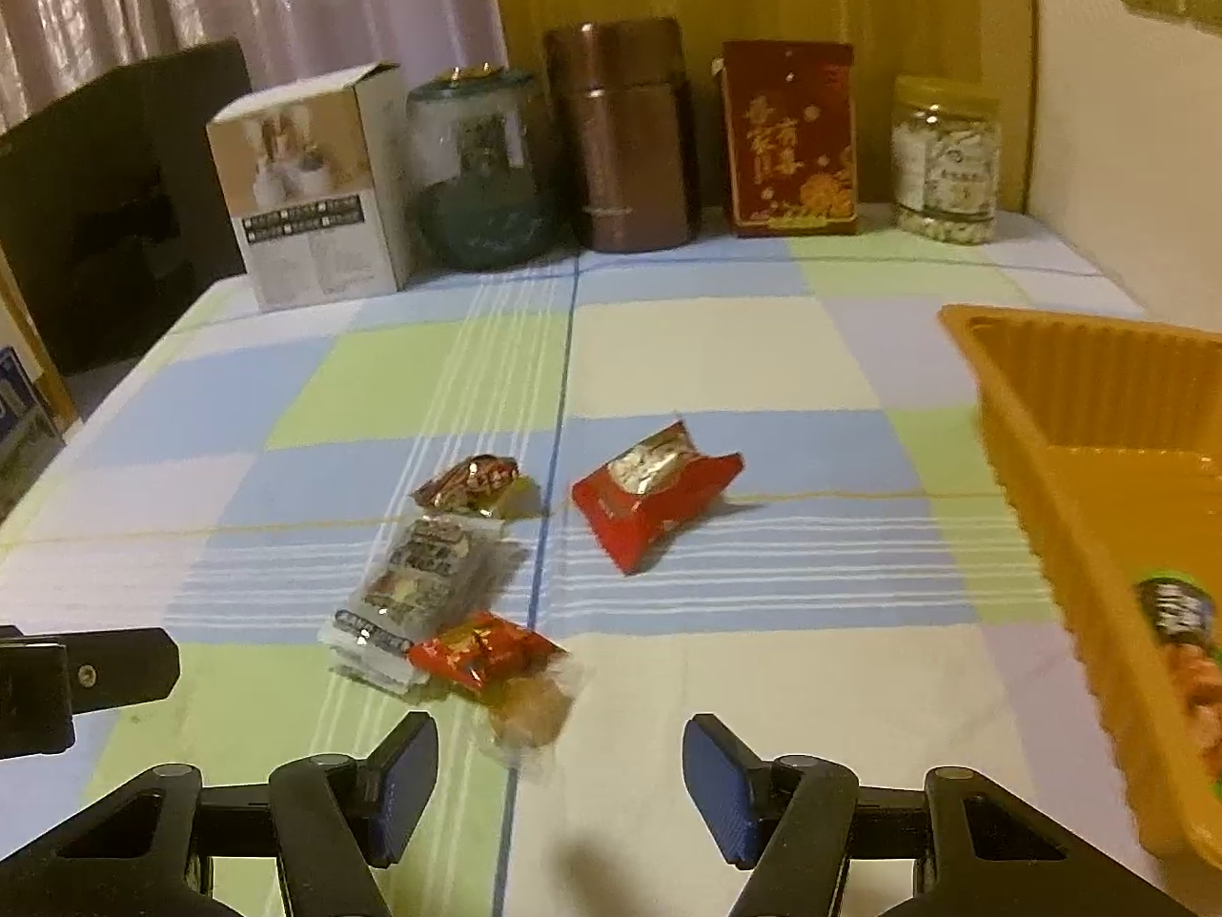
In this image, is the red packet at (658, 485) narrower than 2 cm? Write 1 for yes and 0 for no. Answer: 0
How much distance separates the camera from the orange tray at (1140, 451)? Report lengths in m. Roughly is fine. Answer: 0.28 m
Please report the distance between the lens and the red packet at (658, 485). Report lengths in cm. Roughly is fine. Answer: 28 cm
